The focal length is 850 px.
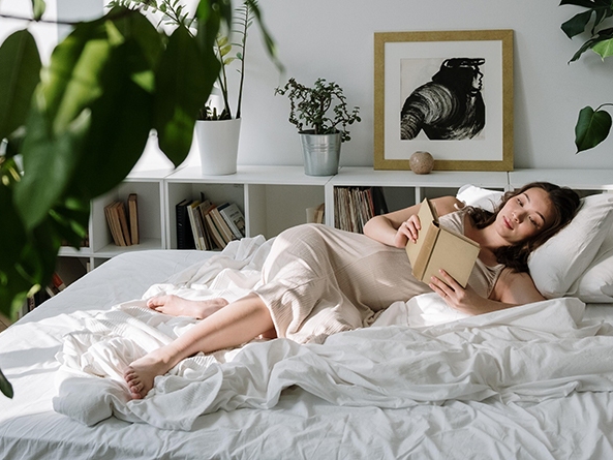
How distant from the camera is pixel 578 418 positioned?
171 cm

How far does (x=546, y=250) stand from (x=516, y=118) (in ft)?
4.19

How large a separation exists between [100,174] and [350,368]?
62.5 inches

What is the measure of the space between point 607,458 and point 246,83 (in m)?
2.57

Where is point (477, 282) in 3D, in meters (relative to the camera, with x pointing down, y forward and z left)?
(0.15, 2.47, -0.49)

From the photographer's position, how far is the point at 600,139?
328 cm

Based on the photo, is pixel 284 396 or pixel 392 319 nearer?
pixel 284 396

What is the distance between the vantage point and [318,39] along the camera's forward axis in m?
3.69

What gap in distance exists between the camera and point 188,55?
12.6 inches

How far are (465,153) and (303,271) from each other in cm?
156

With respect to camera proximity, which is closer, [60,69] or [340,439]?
[60,69]

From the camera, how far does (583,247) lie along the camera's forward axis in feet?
8.12

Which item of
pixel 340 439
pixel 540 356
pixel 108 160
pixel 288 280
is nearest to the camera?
pixel 108 160

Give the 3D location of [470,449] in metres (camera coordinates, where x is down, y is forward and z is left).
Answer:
(0.40, 1.59, -0.30)

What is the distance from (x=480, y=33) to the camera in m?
3.57

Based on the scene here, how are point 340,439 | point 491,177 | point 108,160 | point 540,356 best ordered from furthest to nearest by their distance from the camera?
point 491,177 → point 540,356 → point 340,439 → point 108,160

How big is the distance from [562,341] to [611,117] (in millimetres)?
1817

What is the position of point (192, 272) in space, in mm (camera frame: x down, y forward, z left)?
(131, 2599, 352)

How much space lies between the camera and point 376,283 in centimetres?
247

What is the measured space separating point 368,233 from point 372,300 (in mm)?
243

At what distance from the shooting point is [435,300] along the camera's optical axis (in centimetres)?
236

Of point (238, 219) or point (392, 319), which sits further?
point (238, 219)

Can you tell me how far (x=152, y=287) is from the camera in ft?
8.04
